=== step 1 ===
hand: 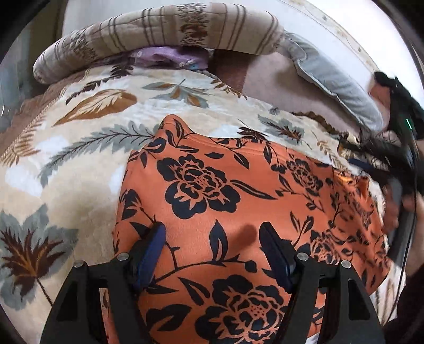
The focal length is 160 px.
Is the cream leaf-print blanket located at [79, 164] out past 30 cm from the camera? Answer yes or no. No.
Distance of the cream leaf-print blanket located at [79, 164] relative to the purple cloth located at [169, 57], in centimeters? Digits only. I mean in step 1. 33.0
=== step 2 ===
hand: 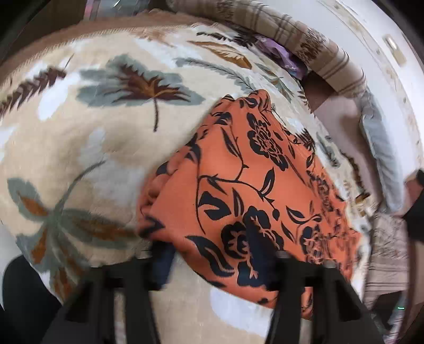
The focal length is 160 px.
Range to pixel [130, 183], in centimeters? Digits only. 11.7
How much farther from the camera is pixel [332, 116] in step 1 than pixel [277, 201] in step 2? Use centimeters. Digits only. 30.3
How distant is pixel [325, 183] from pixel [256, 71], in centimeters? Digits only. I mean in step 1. 39.0
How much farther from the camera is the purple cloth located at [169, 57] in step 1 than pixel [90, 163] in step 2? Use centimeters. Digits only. 19.9
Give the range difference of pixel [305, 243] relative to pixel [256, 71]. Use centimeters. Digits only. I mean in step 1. -26.9
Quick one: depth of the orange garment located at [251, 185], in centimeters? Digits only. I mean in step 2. 14.1
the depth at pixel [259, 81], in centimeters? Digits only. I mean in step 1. 41.8
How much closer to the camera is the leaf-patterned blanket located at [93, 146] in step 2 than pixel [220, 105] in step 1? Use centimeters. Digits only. 22.8
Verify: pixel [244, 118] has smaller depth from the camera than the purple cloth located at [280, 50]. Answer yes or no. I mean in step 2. Yes.
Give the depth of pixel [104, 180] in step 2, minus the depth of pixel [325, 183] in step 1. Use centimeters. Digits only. -11.3
